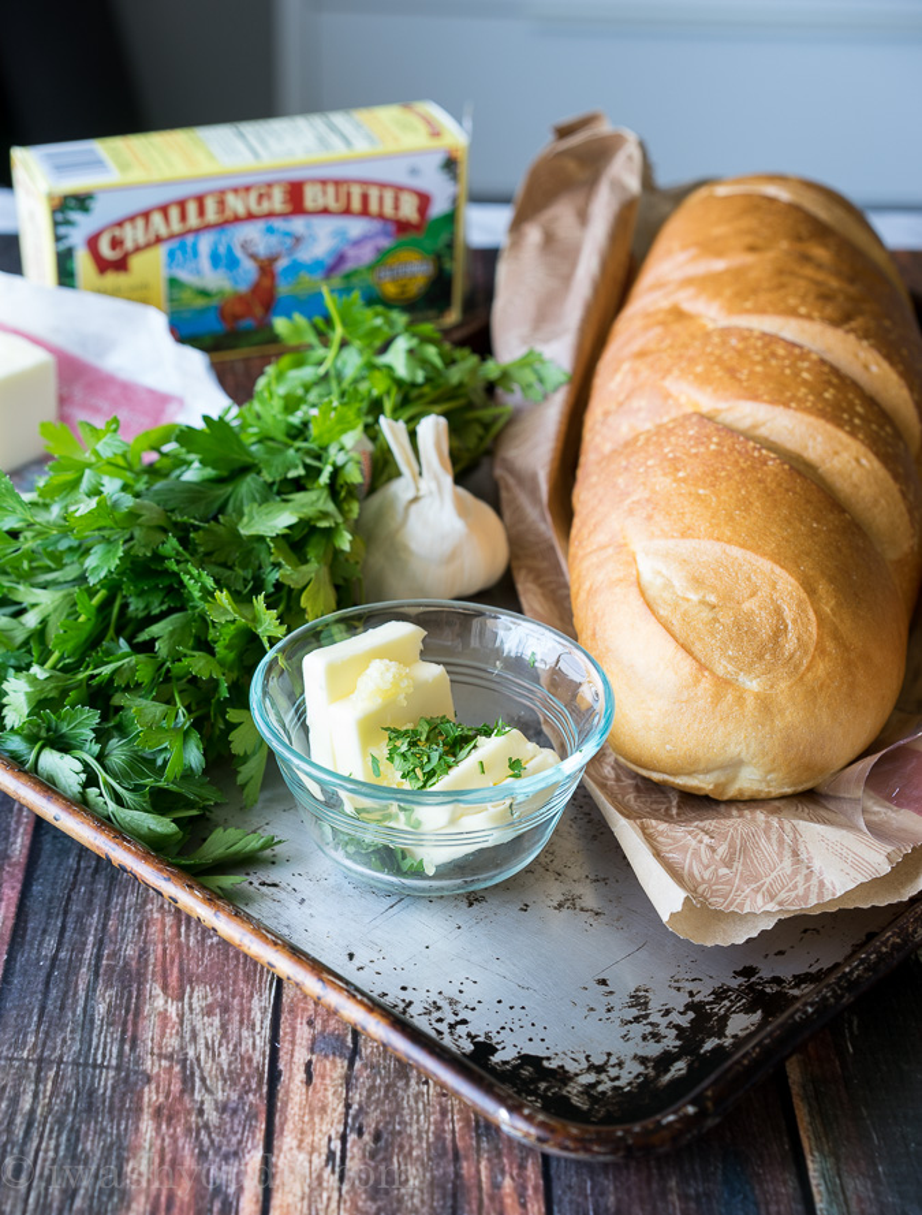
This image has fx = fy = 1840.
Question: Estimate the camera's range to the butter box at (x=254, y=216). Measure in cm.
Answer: 59.7

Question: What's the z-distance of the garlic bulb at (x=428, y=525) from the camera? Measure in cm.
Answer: 47.7

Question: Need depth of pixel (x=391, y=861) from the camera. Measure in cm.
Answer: 38.9

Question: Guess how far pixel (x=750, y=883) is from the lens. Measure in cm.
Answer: 38.7

